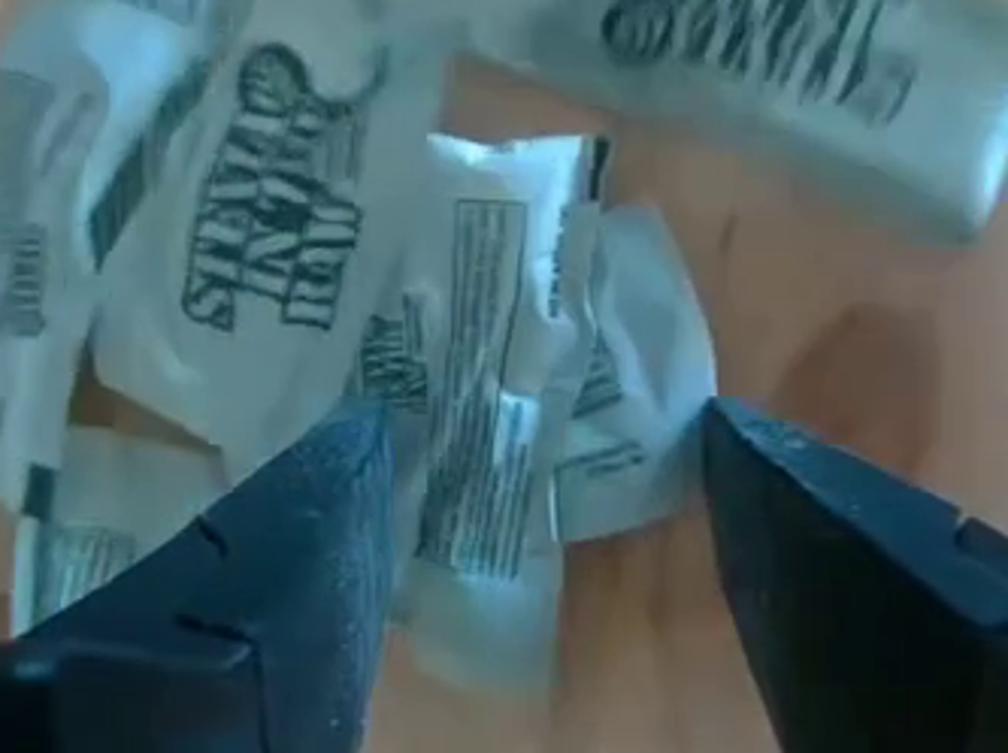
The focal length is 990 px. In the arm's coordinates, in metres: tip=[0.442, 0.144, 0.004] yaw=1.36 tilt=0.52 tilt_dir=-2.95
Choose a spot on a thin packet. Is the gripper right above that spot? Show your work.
Thin packet: at (628, 470)
Where the gripper would land: (559, 433)
Gap right in the image ≈ 0.007 m
Gap up in the image ≈ -0.005 m
Image right, in the arm's axes = (cos(yaw), sin(yaw)) = (cos(1.36), sin(1.36)) = (0.209, 0.978)
Image up, in the arm's axes = (-sin(yaw), cos(yaw)) = (-0.978, 0.209)
Move = gap right × image right + gap up × image up = 0.007 × (0.209, 0.978) + (-0.005) × (-0.978, 0.209) = (0.006, 0.006) m
Goal = tip + move = (0.442, 0.144) + (0.006, 0.006) = (0.448, 0.150) m
Distance to move = √(0.006² + 0.006²) = 0.008 m
Lined up (within 0.02 m)? 0.008 < 0.02, so yes
